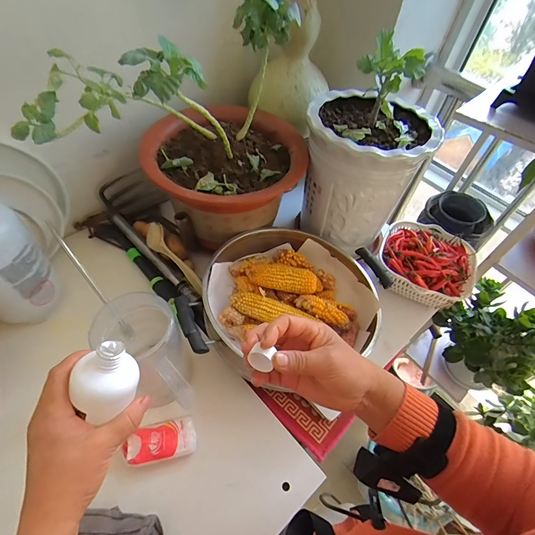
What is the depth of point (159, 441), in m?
0.483
